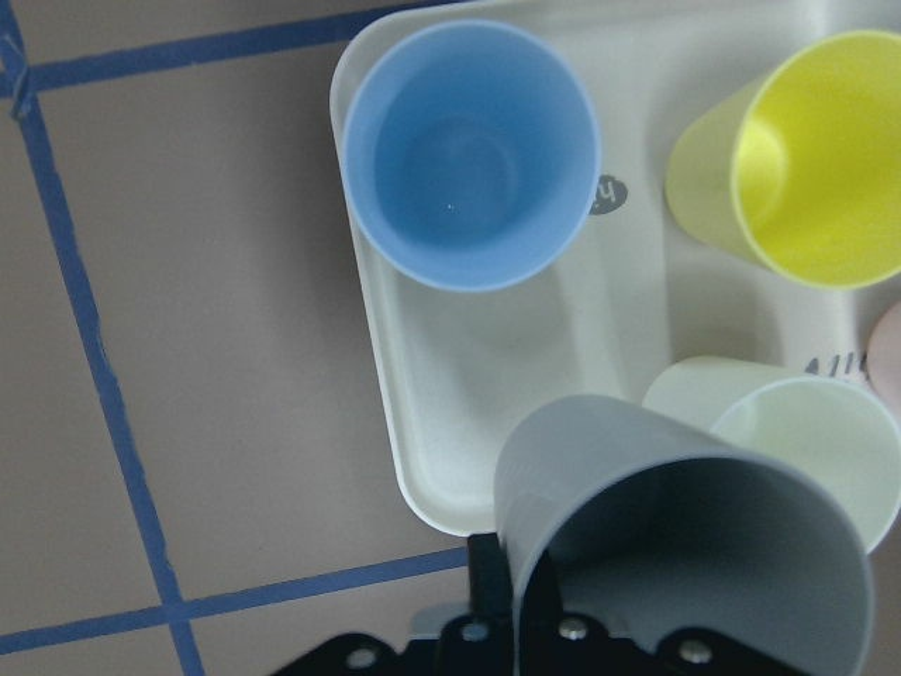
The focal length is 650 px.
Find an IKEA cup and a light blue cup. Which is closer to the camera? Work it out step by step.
IKEA cup: at (690, 541), depth ≈ 19.8 cm
Light blue cup: at (472, 157), depth ≈ 28.5 cm
Comparison: 19.8 < 28.5
Answer: IKEA cup
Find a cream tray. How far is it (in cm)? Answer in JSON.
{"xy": [465, 396], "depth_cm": 31.1}
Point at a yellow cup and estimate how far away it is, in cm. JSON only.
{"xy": [803, 161], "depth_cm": 28.6}
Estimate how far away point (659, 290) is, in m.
0.303
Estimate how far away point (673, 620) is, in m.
0.181
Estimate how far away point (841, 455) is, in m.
0.264
